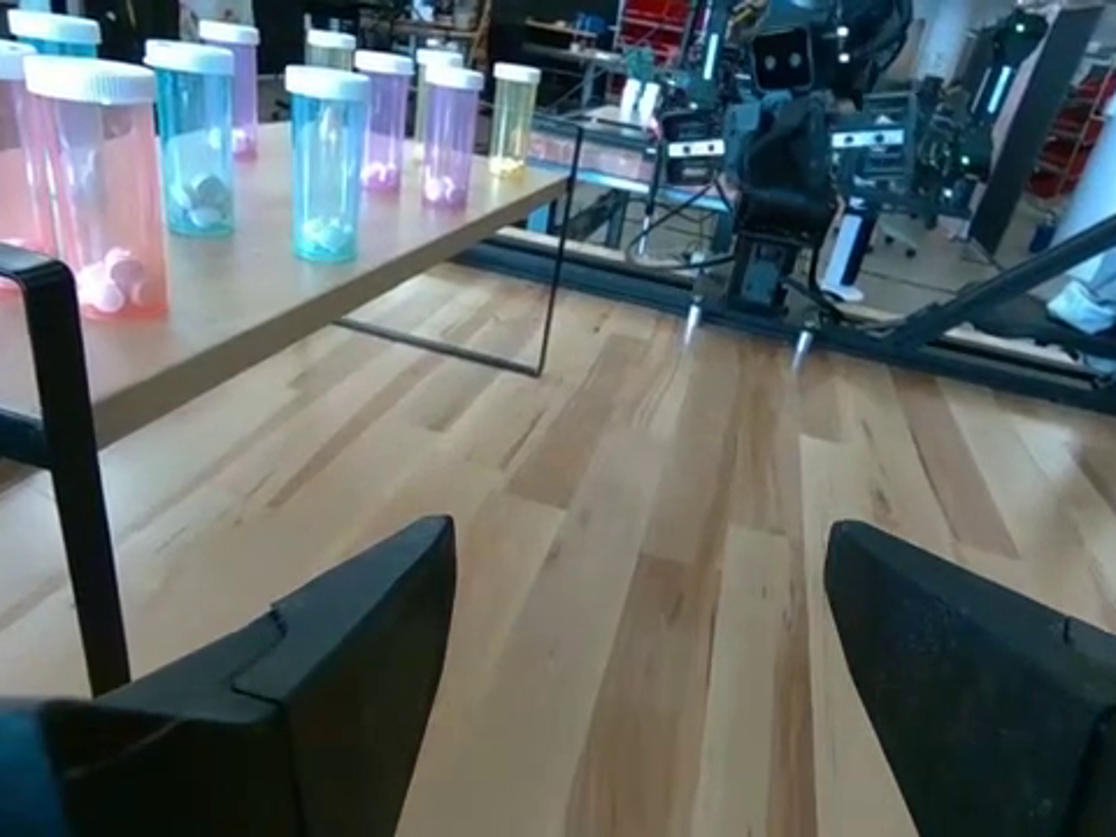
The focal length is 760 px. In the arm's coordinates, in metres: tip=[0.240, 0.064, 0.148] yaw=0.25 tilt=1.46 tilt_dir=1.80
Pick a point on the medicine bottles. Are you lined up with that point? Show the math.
Medicine bottles: pixel (91, 189)
Where the gripper would land if it went straight down: below the picture
Error right in the picture ~ -0.136 m
Error up in the picture ~ 0.099 m
Picture right, in the arm's axes = (cos(yaw), sin(yaw)) = (cos(0.25), sin(0.25)) = (0.969, 0.247)
Picture up, in the arm's axes = (-sin(yaw), cos(yaw)) = (-0.247, 0.969)
Move = error right * picture right + error up * picture up = -0.136 * (0.969, 0.247) + 0.099 * (-0.247, 0.969) = (-0.156, 0.062) m
New position = tip + move = (0.240, 0.064) + (-0.156, 0.062) = (0.084, 0.126) m
Length of the move = sqrt((-0.156)**2 + 0.062**2) = 0.168 m
Lined up (within 0.02 m)? 0.168 >= 0.02, so no
